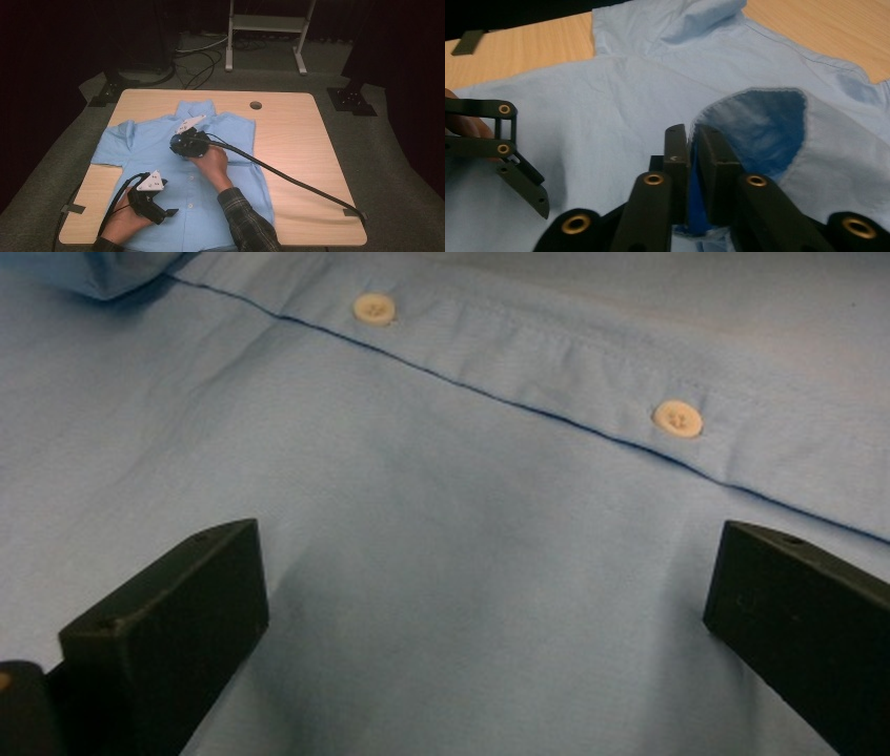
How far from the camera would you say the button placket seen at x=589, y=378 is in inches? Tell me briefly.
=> 6.3 inches.
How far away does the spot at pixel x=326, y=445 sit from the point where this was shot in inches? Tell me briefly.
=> About 5.0 inches from the camera.
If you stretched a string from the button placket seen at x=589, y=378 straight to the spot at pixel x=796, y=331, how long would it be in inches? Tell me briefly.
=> Roughly 4.0 inches.
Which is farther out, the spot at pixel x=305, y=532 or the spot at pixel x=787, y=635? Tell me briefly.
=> The spot at pixel x=305, y=532, by depth.
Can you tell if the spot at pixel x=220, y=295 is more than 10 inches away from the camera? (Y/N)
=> N.
